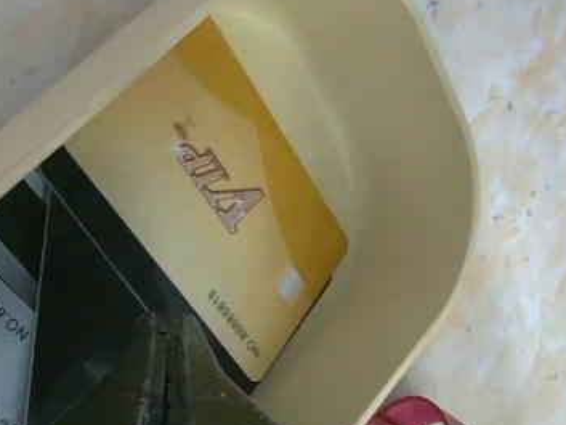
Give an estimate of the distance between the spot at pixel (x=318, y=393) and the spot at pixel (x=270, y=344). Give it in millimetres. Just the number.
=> 19
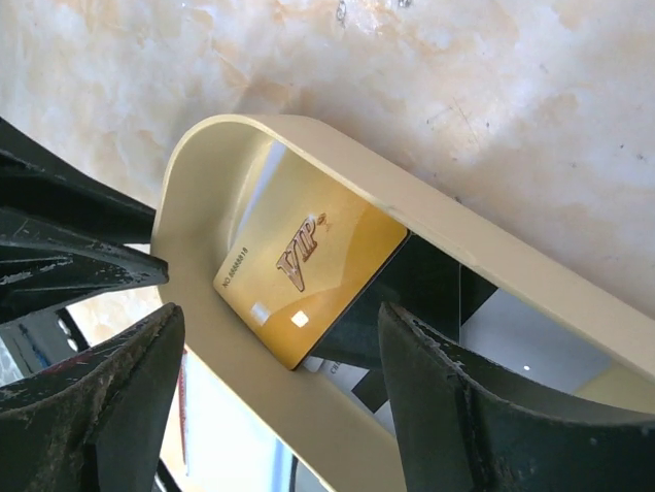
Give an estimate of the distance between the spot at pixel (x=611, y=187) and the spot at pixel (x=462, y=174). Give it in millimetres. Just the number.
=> 41
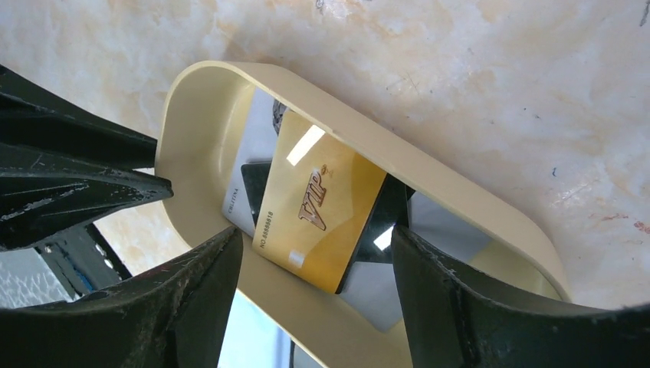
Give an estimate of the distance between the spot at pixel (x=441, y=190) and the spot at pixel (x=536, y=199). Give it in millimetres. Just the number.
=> 51
